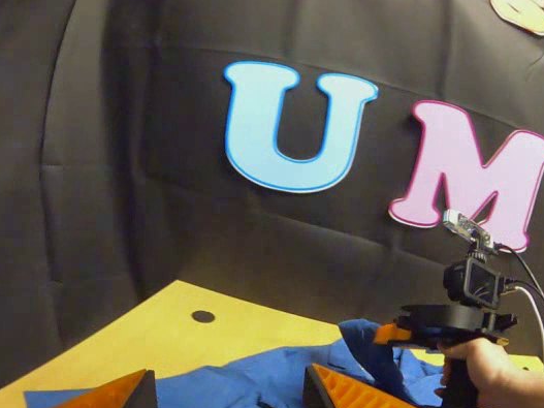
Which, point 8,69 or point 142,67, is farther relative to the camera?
point 142,67

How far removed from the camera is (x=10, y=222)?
23.24 inches

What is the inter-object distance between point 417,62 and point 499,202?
1.274 ft

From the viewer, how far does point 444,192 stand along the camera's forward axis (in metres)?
0.654

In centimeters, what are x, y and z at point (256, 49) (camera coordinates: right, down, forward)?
(-2.3, -40.1, 67.6)

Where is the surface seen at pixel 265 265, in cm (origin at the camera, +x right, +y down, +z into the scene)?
(-1.3, 17.0, 78.5)

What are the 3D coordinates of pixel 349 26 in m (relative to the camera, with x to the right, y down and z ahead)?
(0.189, -0.457, 0.635)

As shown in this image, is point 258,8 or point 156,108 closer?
point 258,8

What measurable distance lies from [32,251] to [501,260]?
1139 mm

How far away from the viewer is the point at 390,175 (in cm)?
68.1

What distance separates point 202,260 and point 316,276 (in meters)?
0.293

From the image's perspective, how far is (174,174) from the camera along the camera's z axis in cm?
78.2

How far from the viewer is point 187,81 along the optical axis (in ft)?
2.355

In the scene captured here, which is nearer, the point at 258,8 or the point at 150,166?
the point at 258,8

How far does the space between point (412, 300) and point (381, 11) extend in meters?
0.767

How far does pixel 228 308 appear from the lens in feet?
2.491

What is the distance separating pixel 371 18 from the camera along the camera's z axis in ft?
2.034

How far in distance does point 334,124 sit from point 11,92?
0.738m

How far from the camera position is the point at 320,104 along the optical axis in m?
0.681

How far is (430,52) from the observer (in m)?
0.604

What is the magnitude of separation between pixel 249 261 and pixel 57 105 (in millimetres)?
657
